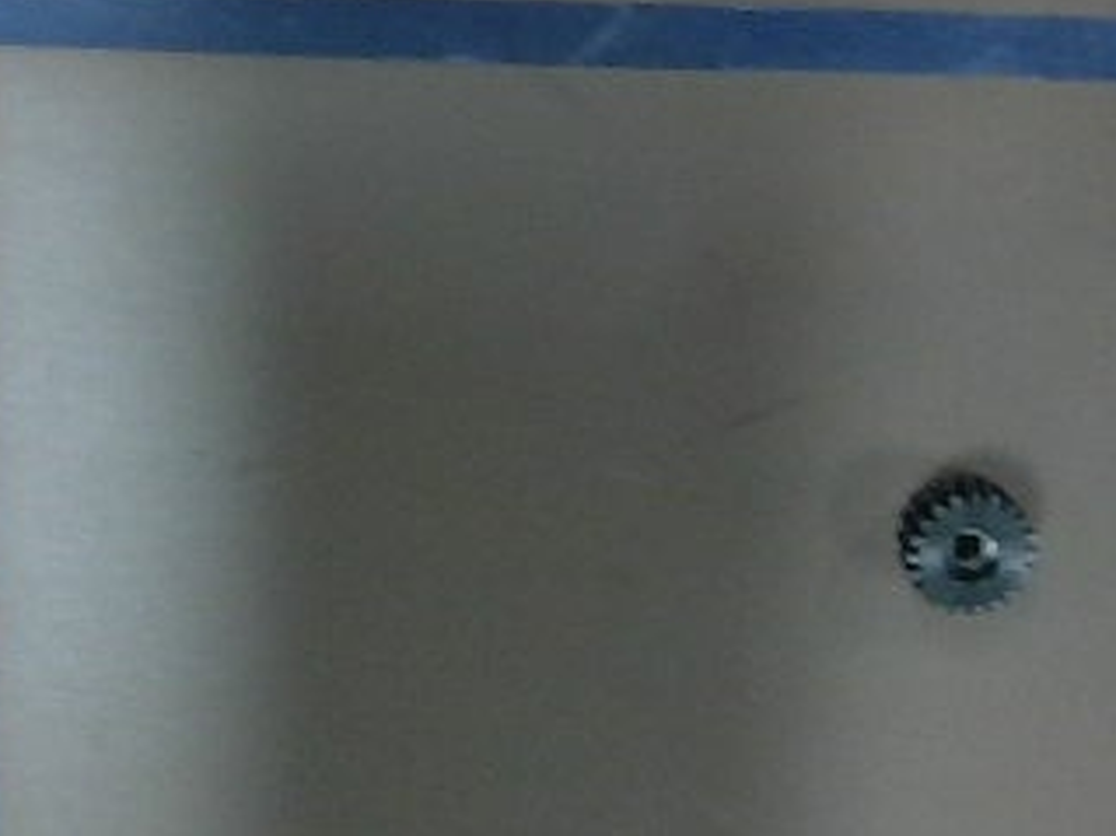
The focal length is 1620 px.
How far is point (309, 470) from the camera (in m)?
0.253
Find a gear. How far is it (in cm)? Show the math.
Pixel: (963, 533)
Edges: (915, 494), (1012, 590)
Apparent span = sqrt((1012 - 915)^2 + (590 - 494)^2) = 136 px
Physical span: about 2.3 cm
Distance = focal length * physical span / apparent span = 1620 * 2.3 / 136 = 27.4 cm
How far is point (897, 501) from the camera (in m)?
0.257
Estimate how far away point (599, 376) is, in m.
0.251
